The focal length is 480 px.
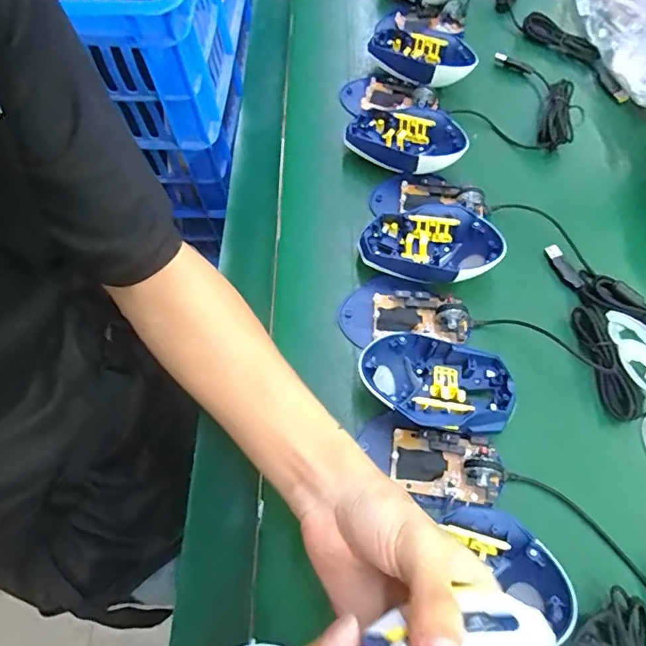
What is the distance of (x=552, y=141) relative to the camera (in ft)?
1.611

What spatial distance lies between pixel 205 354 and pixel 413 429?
0.165m

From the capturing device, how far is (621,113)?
532 millimetres

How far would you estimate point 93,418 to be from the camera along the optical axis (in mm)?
394

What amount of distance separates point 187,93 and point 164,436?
33.0 cm

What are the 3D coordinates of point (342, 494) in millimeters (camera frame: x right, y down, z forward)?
(11, 93, 262)

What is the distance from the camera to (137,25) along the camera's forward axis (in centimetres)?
41.4

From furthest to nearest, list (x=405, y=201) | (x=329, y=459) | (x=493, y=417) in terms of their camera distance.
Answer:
1. (x=405, y=201)
2. (x=493, y=417)
3. (x=329, y=459)

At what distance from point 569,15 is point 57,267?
0.645 m

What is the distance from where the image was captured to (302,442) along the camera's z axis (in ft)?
0.955

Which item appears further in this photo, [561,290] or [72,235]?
[561,290]

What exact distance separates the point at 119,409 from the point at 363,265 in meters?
0.245

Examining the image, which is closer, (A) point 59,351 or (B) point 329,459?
(B) point 329,459

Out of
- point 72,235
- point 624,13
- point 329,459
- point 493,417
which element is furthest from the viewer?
point 624,13

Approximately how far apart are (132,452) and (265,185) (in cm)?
27.5

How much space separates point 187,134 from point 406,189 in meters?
0.244

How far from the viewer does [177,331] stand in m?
0.338

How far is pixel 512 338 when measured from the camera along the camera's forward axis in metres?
0.417

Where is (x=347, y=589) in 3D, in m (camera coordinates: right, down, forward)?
(0.013, 0.140, 0.256)

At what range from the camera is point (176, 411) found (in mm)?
451

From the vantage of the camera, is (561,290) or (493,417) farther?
(561,290)

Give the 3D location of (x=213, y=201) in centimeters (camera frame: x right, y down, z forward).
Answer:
(-13.9, -15.4, 61.6)

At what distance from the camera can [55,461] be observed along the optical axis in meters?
0.366
